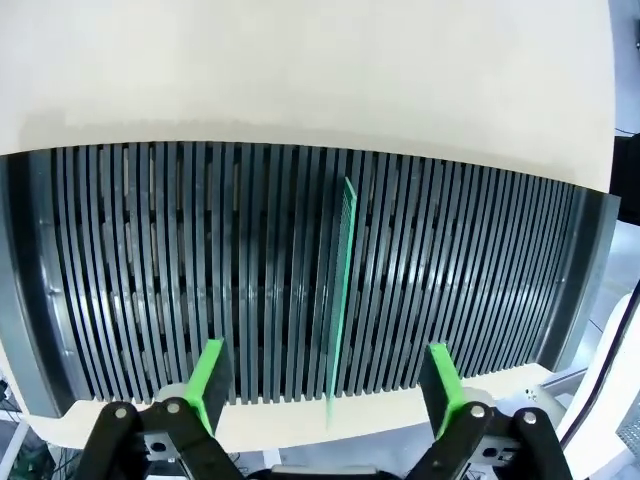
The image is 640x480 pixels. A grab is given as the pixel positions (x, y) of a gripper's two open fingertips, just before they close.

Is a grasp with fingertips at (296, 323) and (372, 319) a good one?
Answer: Yes

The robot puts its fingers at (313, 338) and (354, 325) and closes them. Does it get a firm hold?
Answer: Yes

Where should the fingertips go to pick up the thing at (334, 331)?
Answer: [[314, 286], [361, 284]]

